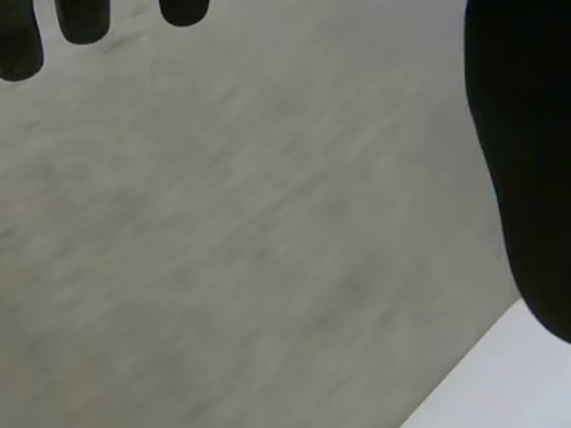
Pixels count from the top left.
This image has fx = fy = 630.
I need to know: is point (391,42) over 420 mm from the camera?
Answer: Yes
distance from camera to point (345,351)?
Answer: About 757 mm
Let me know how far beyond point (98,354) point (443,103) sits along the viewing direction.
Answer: About 398 mm
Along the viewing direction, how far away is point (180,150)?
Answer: About 736 mm
